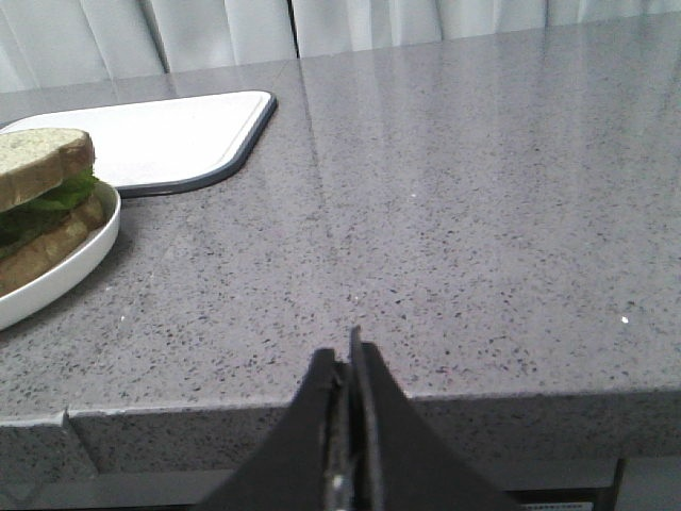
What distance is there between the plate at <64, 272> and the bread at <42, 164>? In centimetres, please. The real-world distance between the plate at <64, 272> and the bread at <42, 164> is approximately 6.2 centimetres.
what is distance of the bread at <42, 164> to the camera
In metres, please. From where the picture was taken, the bread at <42, 164> is about 0.284 metres away.
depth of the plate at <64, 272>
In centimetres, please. The range from the camera to the plate at <64, 272> is 27.0 centimetres.
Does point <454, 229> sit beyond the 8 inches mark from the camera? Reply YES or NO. YES
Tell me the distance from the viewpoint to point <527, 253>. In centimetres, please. Looking through the camera, point <527, 253> is about 26.3 centimetres away.
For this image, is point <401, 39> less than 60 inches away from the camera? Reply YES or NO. YES
